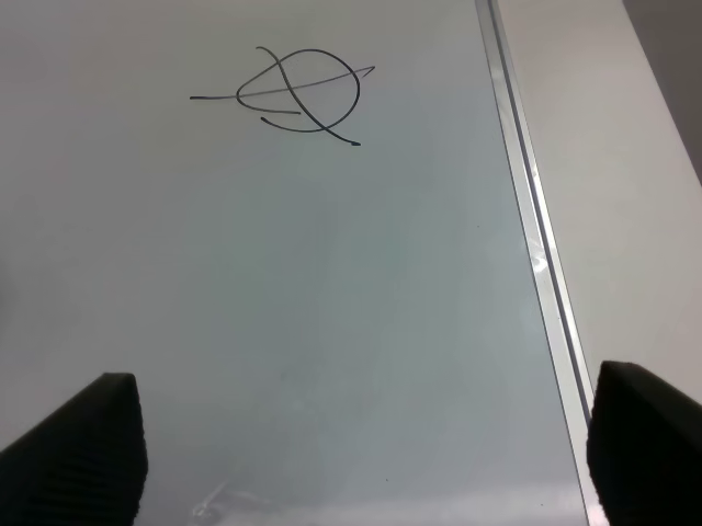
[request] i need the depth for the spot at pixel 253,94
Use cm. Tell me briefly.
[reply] The range from the camera to the spot at pixel 253,94 is 52.9 cm.
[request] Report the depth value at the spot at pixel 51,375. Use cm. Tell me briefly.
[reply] In this image, the depth of the spot at pixel 51,375 is roughly 40.0 cm.
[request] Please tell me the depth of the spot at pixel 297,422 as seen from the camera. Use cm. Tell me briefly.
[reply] The z-distance from the camera to the spot at pixel 297,422 is 37.1 cm.
